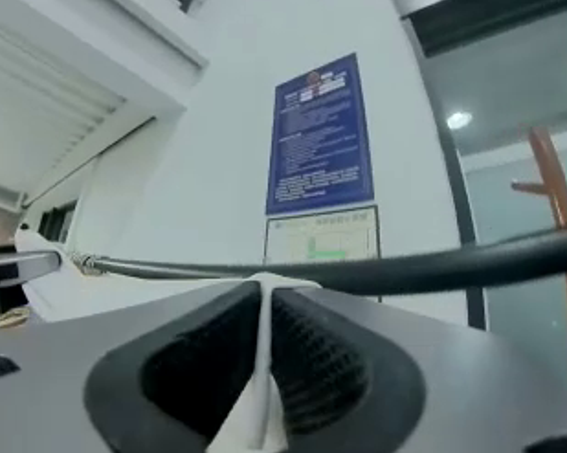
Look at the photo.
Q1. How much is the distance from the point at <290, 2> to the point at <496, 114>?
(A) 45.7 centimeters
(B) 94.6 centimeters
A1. (B) 94.6 centimeters

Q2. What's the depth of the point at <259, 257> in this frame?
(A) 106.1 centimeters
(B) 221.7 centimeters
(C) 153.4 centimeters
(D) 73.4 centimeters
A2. (D) 73.4 centimeters

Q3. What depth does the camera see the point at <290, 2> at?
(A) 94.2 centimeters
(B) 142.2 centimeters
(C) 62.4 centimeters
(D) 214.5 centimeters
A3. (A) 94.2 centimeters

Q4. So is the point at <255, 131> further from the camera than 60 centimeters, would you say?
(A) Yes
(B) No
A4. (A) Yes

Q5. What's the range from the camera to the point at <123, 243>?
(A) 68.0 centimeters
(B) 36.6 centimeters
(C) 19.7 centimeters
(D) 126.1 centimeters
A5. (D) 126.1 centimeters

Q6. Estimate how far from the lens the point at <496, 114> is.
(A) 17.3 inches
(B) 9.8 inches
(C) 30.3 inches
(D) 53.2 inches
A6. (C) 30.3 inches

